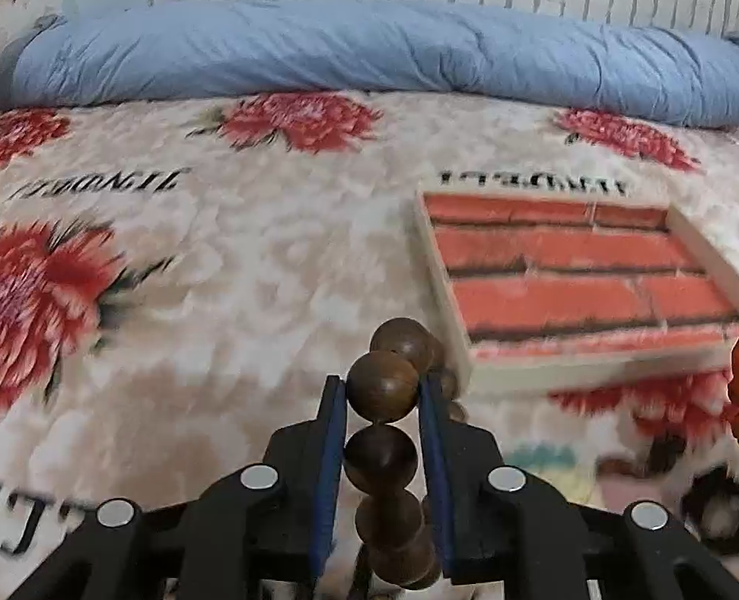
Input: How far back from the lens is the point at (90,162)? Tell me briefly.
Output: I'd say 57.1 centimeters.
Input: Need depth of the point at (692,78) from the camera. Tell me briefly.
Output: Looks like 76.9 centimeters.
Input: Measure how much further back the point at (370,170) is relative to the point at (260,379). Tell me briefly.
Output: Roughly 24.3 centimeters farther from the camera.
